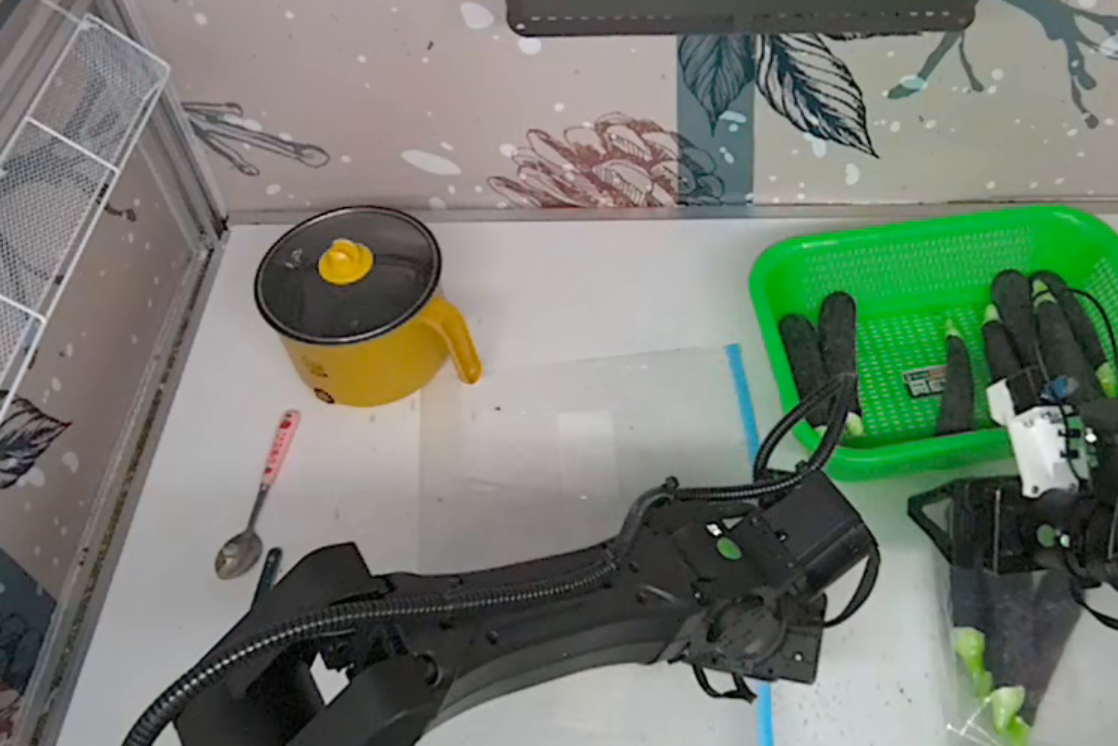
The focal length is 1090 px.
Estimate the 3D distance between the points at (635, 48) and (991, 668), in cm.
67.8
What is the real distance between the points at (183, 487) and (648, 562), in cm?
63.3
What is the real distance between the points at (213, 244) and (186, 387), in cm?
22.9
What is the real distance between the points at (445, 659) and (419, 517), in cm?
52.3
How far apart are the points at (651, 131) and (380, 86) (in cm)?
29.4
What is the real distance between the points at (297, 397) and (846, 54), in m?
0.660
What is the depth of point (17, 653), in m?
0.929
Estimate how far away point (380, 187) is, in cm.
125.1
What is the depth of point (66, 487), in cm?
101.6
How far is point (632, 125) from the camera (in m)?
1.203
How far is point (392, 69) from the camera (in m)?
1.123
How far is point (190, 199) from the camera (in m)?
1.226
